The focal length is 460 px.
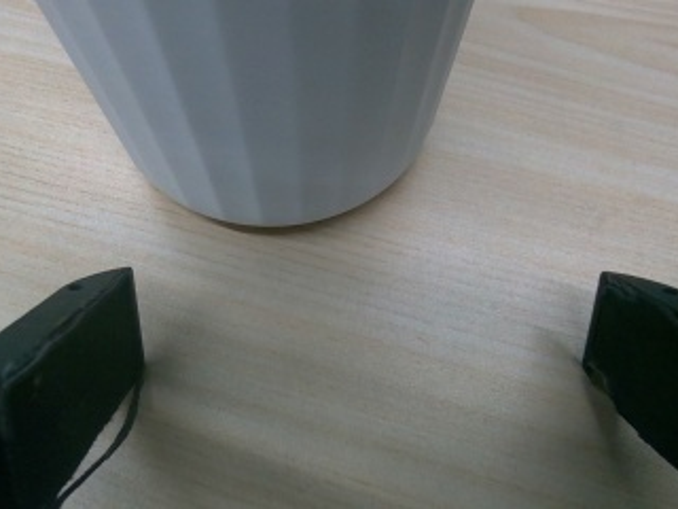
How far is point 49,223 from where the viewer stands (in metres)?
0.112

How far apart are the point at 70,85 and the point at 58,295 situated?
93 millimetres

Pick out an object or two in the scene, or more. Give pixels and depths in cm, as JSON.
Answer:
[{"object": "mug", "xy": [265, 107], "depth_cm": 7.3}]

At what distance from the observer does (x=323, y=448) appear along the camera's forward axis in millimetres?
92

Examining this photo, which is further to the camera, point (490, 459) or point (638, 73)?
point (638, 73)

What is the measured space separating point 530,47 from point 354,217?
0.279 ft

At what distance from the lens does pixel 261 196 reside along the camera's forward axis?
0.095 metres

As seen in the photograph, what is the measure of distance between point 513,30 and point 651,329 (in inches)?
4.53

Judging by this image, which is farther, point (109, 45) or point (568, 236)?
point (568, 236)

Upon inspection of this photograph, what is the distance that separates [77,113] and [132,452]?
0.313ft

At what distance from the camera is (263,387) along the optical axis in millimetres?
97

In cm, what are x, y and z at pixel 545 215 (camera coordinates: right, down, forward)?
(5.2, -1.0, 11.9)

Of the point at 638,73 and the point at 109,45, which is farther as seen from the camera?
the point at 638,73

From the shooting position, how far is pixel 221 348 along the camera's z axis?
0.100 metres

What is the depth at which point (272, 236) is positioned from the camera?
0.113 metres

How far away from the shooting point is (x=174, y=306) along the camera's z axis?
10.4cm

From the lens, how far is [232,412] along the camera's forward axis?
0.094 m

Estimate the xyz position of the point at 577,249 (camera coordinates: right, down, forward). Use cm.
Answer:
(5.8, -0.1, 11.5)
